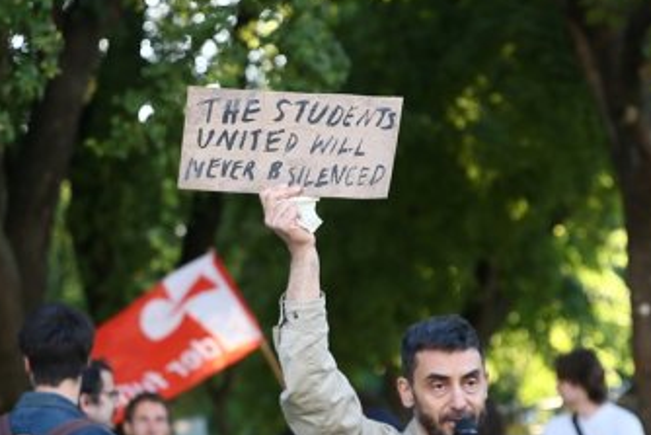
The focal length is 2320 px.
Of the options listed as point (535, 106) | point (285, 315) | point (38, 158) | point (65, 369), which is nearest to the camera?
point (285, 315)

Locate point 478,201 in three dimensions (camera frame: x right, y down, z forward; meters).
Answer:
(1.44, -0.15, 21.78)

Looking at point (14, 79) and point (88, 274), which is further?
point (88, 274)

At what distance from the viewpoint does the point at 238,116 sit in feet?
19.6

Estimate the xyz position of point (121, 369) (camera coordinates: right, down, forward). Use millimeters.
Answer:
(-1372, 1024, 15580)

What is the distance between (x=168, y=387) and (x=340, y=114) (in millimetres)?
9496

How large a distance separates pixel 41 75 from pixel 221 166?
7.32m

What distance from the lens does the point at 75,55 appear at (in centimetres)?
1483

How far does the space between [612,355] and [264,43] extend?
63.8 ft

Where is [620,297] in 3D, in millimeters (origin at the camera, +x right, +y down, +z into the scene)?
(4112, 1113, 32291)

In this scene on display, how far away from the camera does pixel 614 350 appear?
32.6m

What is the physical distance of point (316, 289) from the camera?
5.48 metres

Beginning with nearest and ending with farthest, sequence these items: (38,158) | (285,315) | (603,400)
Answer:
(285,315), (603,400), (38,158)

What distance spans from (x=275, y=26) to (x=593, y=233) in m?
10.7

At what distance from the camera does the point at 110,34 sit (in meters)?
15.2

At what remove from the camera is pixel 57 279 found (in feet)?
94.4

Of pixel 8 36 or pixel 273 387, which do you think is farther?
pixel 273 387

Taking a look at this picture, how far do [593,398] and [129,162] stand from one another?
965cm

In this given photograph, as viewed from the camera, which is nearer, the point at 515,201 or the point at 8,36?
the point at 8,36

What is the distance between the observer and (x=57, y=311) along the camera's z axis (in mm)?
7410

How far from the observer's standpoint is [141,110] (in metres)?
14.1

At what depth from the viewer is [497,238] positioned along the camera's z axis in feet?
72.8

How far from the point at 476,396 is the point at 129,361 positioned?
1019cm
